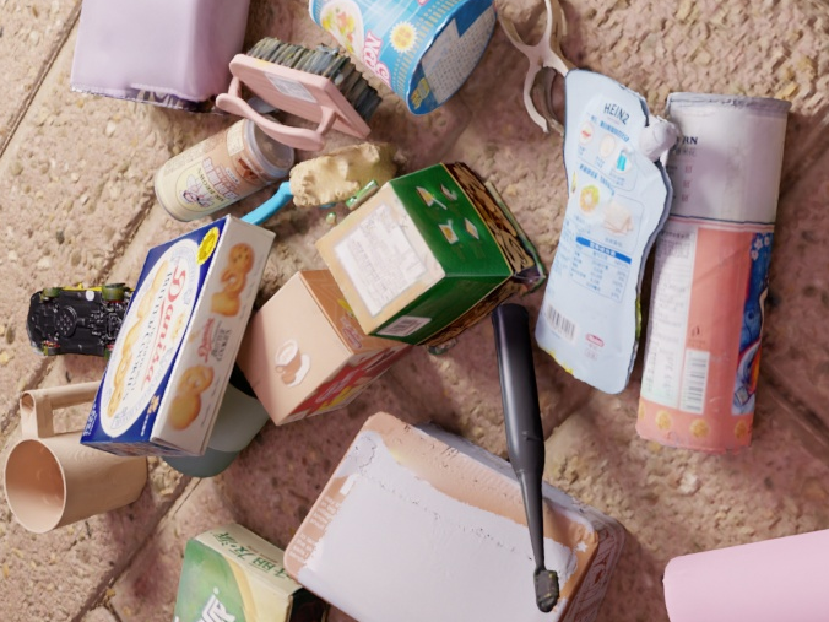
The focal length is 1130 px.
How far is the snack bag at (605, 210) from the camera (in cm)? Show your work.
Edges: (621, 83), (586, 385)
True span parallel to the image plane ≈ 19.5 cm
Apparent span = √((621 - 586)² + (385 - 83)²) = 304 px
Depth = focal length · true span / apparent span = 1130 · 19.5 / 304 = 72.5 cm
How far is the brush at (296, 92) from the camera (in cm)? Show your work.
Edges: (229, 64), (369, 120)
True span parallel to the image plane ≈ 11.6 cm
Apparent span = √((369 - 229)² + (120 - 64)²) = 151 px
Depth = focal length · true span / apparent span = 1130 · 11.6 / 151 = 86.8 cm
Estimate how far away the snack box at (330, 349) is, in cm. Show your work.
Edges: (237, 363), (411, 346)
True span parallel to the image plane ≈ 13.3 cm
Apparent span = √((411 - 237)² + (363 - 346)²) = 175 px
Depth = focal length · true span / apparent span = 1130 · 13.3 / 175 = 85.9 cm
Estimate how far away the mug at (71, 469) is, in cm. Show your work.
Edges: (71, 383), (71, 524)
True span parallel to the image plane ≈ 12.8 cm
Apparent span = 524 - 383 = 141 px
Depth = focal length · true span / apparent span = 1130 · 12.8 / 141 = 102.6 cm
